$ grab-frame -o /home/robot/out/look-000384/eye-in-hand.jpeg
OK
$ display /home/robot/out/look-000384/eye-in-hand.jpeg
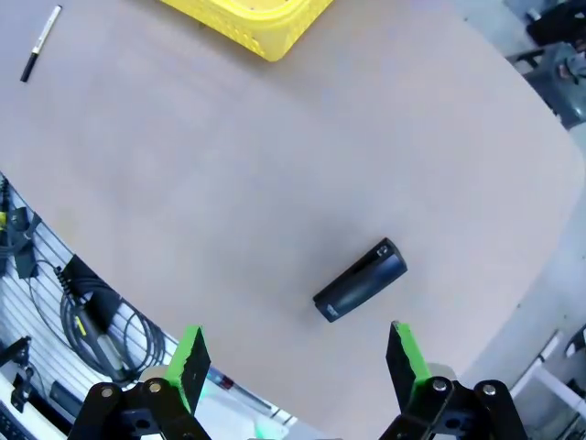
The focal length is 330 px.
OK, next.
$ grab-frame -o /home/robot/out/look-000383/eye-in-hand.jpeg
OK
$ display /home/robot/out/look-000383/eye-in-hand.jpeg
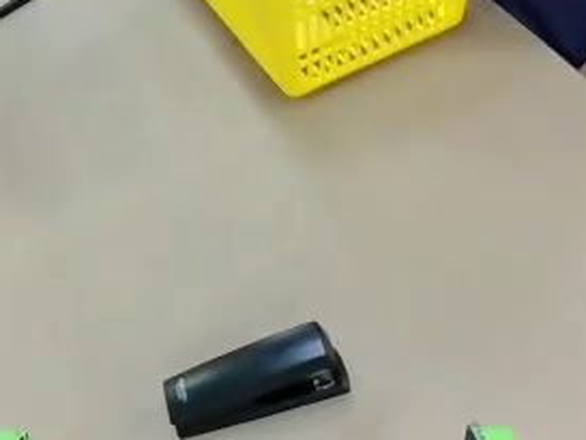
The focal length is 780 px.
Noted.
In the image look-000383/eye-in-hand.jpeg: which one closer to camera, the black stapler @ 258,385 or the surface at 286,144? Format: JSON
{"answer": "black stapler @ 258,385"}
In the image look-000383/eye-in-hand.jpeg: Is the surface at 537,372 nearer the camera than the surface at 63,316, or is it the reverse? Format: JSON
{"answer": "surface at 537,372"}
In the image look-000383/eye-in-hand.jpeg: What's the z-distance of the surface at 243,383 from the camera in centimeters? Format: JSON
{"answer_cm": 47.6}
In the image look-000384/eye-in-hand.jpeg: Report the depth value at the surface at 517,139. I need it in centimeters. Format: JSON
{"answer_cm": 37.9}
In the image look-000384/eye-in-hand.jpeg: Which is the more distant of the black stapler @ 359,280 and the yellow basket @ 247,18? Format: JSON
{"answer": "black stapler"}
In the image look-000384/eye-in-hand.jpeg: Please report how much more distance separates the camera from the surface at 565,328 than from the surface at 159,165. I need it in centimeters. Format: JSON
{"answer_cm": 96.2}
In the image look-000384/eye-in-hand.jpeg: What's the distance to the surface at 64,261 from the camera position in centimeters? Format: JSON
{"answer_cm": 55.3}
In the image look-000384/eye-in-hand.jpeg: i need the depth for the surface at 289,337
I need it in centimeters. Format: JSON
{"answer_cm": 41.2}
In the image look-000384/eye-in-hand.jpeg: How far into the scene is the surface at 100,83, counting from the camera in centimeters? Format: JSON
{"answer_cm": 37.3}
